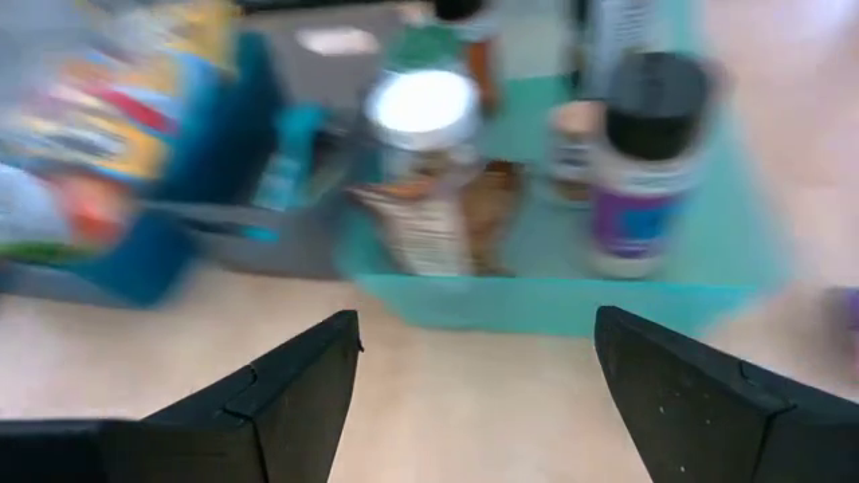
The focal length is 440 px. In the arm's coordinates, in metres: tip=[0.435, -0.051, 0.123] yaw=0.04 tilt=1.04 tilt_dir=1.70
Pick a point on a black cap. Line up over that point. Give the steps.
Black cap: pixel (655, 110)
Going straight down, the gripper lands at: (499, 452)
Offset right in the image ~ 0.071 m
Offset up in the image ~ 0.083 m
Image right, in the arm's axes = (cos(yaw), sin(yaw)) = (cos(0.04), sin(0.04)) = (0.999, 0.040)
Image up, in the arm's axes = (-sin(yaw), cos(yaw)) = (-0.040, 0.999)
Move = offset right * image right + offset up * image up = 0.071 * (0.999, 0.040) + 0.083 * (-0.040, 0.999) = (0.068, 0.086) m
Target = tip + move = (0.435, -0.051) + (0.068, 0.086) = (0.503, 0.035) m
Length of the move = sqrt(0.068**2 + 0.086**2) = 0.110 m
Lined up before the move (within 0.02 m)? 0.110 >= 0.02, so no
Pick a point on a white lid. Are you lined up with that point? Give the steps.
White lid: pixel (423, 102)
Going straight down, the gripper lands at: (499, 452)
Offset right in the image ~ -0.016 m
Offset up in the image ~ 0.120 m
Image right, in the arm's axes = (cos(yaw), sin(yaw)) = (cos(0.04), sin(0.04)) = (0.999, 0.040)
Image up, in the arm's axes = (-sin(yaw), cos(yaw)) = (-0.040, 0.999)
Move = offset right * image right + offset up * image up = -0.016 * (0.999, 0.040) + 0.120 * (-0.040, 0.999) = (-0.021, 0.119) m
Target = tip + move = (0.435, -0.051) + (-0.021, 0.119) = (0.414, 0.068) m
Length of the move = sqrt((-0.021)**2 + 0.119**2) = 0.121 m
Lined up (within 0.02 m)? 0.121 >= 0.02, so no
